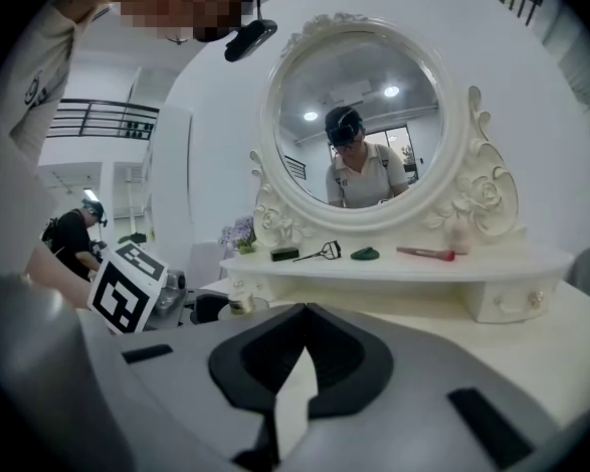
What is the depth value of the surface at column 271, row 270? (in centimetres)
Roughly 29.3 cm
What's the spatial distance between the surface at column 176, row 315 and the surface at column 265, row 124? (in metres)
Roughly 0.505 m
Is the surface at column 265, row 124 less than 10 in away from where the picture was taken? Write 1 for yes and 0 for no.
0
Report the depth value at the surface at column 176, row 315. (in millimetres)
Roughly 134 mm
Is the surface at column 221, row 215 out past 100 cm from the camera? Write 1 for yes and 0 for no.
0
